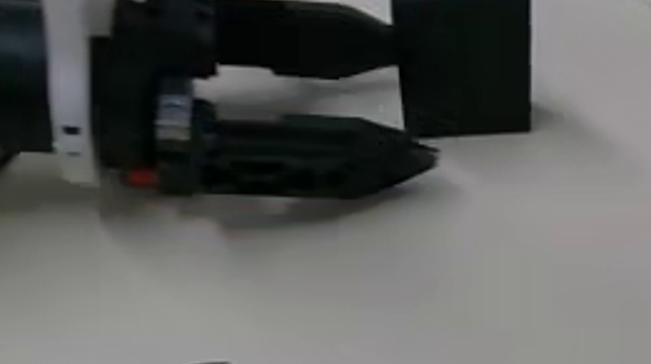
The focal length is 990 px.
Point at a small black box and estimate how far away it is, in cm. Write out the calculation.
Position in the image: (460, 18)
Endpoints: (397, 54), (529, 47)
Size in pixels = √((529 - 397)² + (54 - 47)²) = 132 px
Real size ≈ 4.2 cm
Depth = focal length × real size / size in pixels = 990 × 4.2 / 132 = 31.5 cm
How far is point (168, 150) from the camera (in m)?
0.29
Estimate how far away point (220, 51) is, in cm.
33.4
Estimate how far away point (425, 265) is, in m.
0.29
